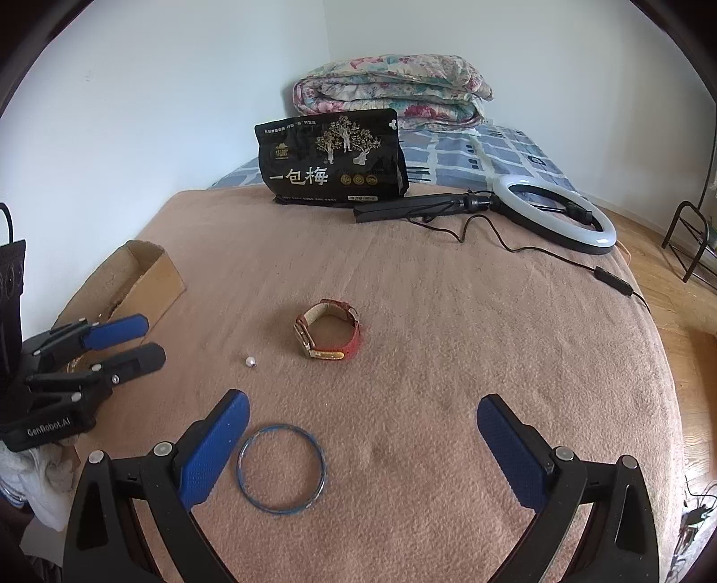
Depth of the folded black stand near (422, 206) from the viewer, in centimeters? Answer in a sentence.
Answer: The distance from the camera to the folded black stand near (422, 206) is 36.5 centimeters.
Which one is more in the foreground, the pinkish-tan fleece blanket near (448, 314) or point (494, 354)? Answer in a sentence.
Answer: Looking at the pinkish-tan fleece blanket near (448, 314) and point (494, 354), what sits nearer the lens is point (494, 354).
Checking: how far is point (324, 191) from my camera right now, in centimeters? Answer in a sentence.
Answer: In camera coordinates, point (324, 191) has a depth of 39.7 centimeters.
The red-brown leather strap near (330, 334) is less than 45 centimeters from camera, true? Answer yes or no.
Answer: yes
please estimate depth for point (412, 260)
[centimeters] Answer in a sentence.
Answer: Seen from the camera, point (412, 260) lies at a depth of 31.3 centimeters.
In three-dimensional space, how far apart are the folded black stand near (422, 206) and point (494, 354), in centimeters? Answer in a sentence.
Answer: The distance separating the folded black stand near (422, 206) and point (494, 354) is roughly 23.9 centimeters.
